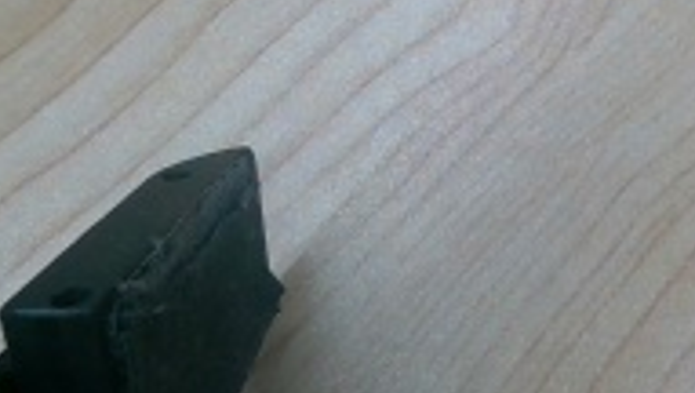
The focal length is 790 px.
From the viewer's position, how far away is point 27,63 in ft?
0.423

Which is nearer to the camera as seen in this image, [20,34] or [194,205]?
[194,205]

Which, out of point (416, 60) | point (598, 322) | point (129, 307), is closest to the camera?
point (129, 307)

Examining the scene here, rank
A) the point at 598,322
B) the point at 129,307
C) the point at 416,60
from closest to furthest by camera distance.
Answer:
the point at 129,307 → the point at 598,322 → the point at 416,60

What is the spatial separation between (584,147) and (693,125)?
1.6 centimetres

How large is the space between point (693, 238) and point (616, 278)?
1.2 centimetres

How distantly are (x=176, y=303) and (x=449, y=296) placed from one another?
3.9cm

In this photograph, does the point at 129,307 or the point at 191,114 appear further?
the point at 191,114

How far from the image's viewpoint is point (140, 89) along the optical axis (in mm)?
124

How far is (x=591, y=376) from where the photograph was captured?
0.093 metres

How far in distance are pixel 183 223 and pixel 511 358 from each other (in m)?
0.043

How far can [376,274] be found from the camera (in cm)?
10.4

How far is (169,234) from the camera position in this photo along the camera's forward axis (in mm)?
75

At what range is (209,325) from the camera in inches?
3.13

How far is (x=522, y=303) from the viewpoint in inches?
3.90

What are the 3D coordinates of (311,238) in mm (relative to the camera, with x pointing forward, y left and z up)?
(108, 4, -6)

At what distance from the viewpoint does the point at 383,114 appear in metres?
0.115

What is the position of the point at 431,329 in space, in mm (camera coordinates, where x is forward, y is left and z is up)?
(99, -11, -17)

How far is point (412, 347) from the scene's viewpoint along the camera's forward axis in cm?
9.9

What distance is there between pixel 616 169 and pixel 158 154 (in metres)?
0.064

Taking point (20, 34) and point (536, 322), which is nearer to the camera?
point (536, 322)

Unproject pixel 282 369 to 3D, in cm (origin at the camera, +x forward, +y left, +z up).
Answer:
(10.1, 0.8, -2.1)
